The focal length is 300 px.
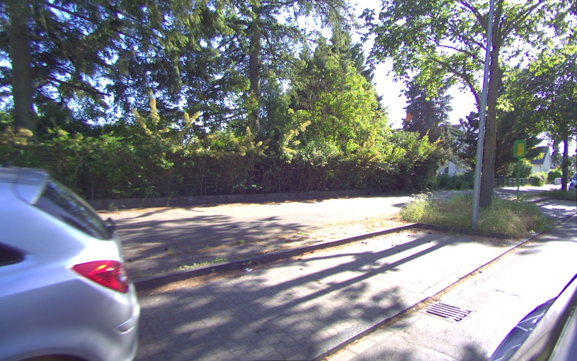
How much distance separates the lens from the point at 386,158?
1600 centimetres

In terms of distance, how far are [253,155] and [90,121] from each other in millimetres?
5493

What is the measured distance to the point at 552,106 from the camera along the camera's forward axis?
19.6 m

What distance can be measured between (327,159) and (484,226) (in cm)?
648

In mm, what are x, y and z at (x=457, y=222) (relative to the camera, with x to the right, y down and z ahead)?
(4528, 1137, 7798)

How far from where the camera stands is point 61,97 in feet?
37.6

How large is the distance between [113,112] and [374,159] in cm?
1126

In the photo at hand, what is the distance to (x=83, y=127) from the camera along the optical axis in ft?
31.4

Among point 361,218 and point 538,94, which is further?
point 538,94

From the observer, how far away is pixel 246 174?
38.9ft

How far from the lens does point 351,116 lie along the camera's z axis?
14575mm

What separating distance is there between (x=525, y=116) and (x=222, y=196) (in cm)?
2154

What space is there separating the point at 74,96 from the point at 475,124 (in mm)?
32533

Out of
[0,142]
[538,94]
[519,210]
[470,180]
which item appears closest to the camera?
[0,142]

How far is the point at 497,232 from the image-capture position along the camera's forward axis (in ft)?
24.1

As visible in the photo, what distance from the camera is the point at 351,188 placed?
13.9 metres

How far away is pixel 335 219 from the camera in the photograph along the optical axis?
7.51 meters

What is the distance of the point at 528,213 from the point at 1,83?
16.8 metres

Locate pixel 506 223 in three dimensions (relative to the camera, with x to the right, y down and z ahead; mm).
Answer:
(5628, 1140, 7563)

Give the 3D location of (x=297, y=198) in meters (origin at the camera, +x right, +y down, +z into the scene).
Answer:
(0.47, 0.77, 11.20)

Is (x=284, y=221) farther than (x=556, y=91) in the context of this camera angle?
No

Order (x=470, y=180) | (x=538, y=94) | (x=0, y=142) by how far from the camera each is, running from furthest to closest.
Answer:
(x=470, y=180) > (x=538, y=94) > (x=0, y=142)

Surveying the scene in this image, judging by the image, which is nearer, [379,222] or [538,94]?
[379,222]
